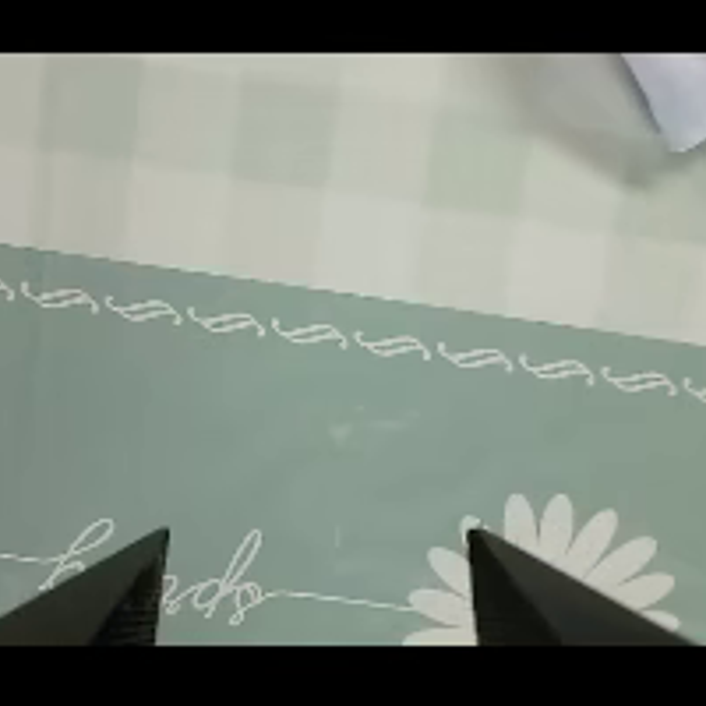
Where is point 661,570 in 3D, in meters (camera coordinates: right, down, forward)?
(0.135, 0.095, 0.357)

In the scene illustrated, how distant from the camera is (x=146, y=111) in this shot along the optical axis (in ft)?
1.086

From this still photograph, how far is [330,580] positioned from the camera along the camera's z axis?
351 millimetres

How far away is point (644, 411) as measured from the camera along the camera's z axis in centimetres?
35.2

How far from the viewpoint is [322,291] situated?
342 millimetres

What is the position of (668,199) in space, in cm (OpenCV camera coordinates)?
(13.0, -6.3, 34.5)

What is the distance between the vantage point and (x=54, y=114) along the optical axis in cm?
33.0

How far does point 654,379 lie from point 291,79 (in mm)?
197

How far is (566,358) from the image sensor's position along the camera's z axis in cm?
34.9

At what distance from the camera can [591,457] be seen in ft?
1.157

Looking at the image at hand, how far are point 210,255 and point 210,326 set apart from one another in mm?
29

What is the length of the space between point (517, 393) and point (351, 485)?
81mm

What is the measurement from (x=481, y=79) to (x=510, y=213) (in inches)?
2.15

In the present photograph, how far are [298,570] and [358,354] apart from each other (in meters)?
0.098

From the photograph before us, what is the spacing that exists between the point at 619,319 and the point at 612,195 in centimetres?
5.1

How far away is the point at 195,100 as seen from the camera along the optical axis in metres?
0.331

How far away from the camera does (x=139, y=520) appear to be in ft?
1.138

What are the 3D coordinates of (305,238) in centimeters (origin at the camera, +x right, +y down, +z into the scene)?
(-2.0, -4.8, 33.9)
